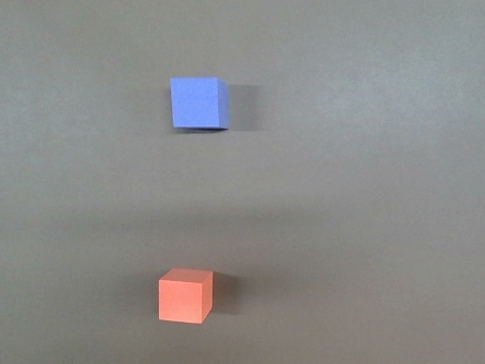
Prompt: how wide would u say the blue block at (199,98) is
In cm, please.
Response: 7.2

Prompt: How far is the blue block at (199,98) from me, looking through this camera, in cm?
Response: 52.2

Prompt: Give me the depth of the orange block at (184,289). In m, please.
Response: 0.584

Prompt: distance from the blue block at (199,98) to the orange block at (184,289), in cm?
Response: 25.4

